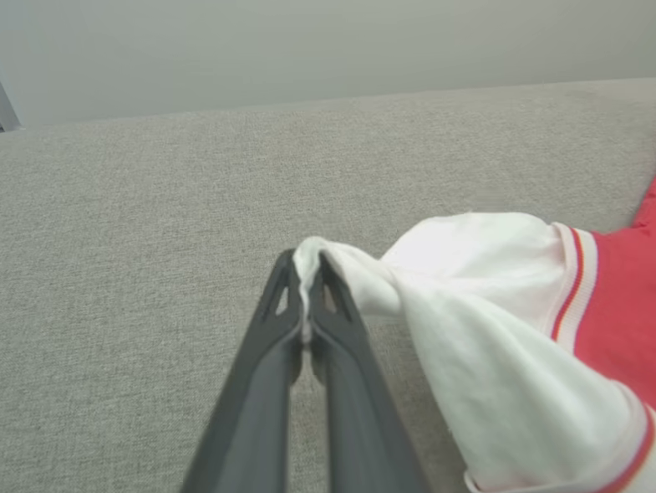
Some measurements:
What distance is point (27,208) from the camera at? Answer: Approx. 25.5 cm
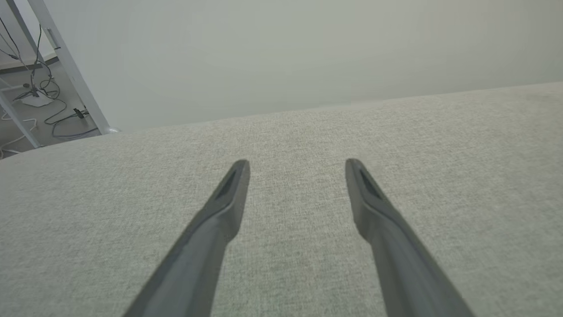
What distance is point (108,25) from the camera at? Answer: Approx. 41.8 cm
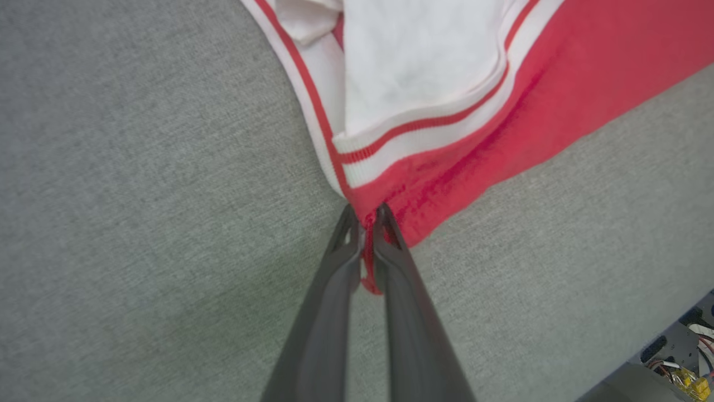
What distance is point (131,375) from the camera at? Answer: Approx. 10.7 cm
